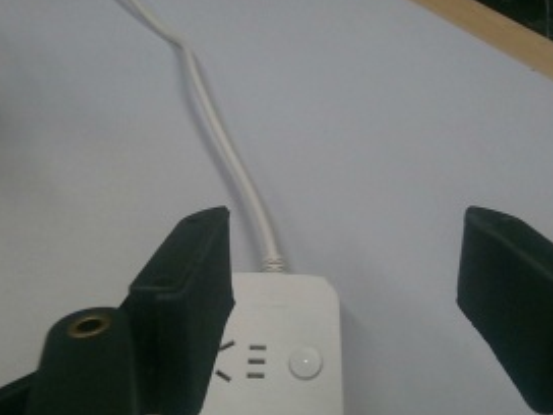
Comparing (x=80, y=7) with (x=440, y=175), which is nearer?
(x=440, y=175)

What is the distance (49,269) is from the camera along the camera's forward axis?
0.866 feet

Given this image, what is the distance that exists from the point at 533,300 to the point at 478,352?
186mm

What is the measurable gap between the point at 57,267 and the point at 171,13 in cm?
29.4

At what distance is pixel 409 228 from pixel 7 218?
0.258m

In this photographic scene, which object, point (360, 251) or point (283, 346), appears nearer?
point (283, 346)

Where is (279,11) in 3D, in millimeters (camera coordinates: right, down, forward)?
(4, -201, 455)

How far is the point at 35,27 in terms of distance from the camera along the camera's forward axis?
42.4cm

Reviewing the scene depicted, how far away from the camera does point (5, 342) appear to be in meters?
0.236

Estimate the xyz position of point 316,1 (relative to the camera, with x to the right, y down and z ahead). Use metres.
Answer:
(0.043, -0.220, 0.471)

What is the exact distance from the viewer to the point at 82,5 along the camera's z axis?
0.453 m

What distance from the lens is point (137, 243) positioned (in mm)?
276

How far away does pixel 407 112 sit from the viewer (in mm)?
358

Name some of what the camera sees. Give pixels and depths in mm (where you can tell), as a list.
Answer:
- strip [275, 373]: 197 mm
- cable [214, 121]

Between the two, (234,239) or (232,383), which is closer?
(232,383)

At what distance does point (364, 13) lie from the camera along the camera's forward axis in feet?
1.501

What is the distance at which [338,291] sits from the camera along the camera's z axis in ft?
0.841

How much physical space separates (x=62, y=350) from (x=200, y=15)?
0.442m
